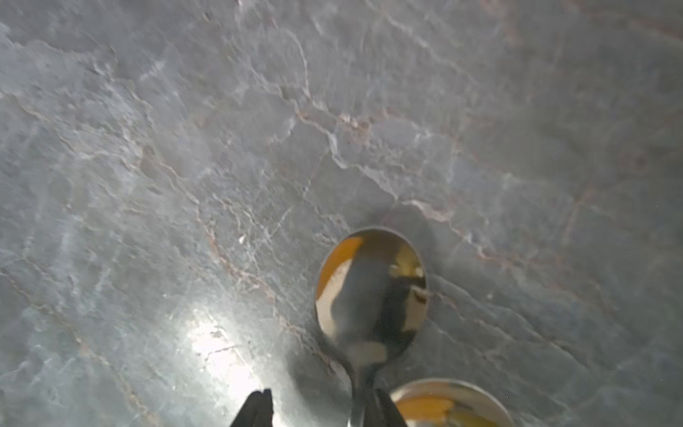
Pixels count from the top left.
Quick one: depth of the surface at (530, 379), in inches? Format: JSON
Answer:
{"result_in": 4}
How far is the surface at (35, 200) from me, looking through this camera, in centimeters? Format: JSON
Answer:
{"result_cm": 12}
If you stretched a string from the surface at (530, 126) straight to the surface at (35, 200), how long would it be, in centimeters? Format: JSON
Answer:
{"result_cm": 18}
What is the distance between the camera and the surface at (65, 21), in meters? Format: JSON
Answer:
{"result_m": 0.12}
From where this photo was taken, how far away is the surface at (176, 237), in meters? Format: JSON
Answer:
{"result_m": 0.11}
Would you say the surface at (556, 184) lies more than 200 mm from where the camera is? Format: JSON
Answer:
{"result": false}
